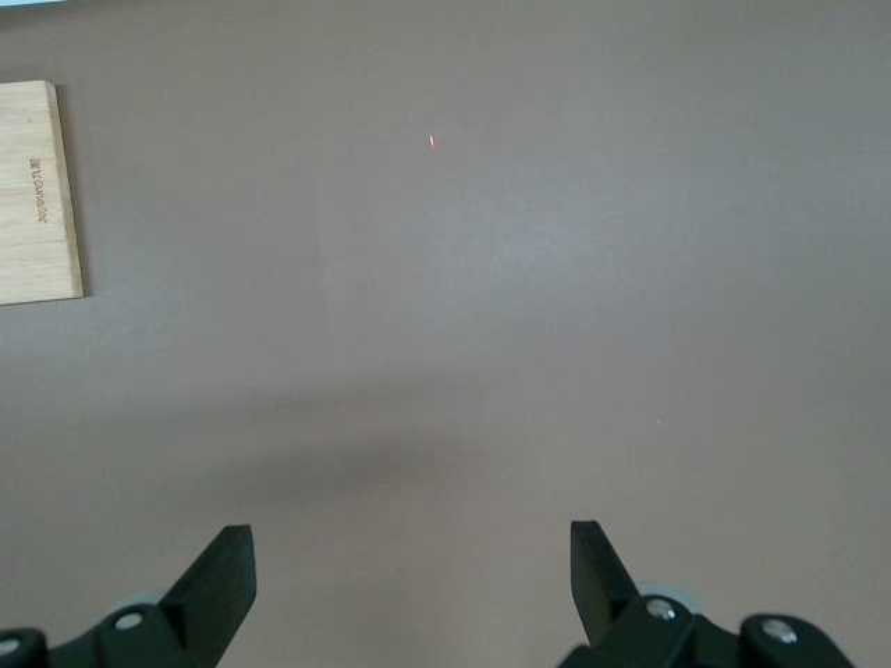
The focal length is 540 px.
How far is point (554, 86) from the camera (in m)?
0.598
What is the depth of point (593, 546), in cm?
13.3
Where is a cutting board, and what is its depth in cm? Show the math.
Pixel: (38, 244)
Endpoints: (41, 81), (41, 299)
Size in the image = 299 - 81 = 218 px
True size ~ 24.3 cm
Distance = focal length * true size / size in the image = 540 * 24.3 / 218 = 60.2 cm
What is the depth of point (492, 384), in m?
0.615
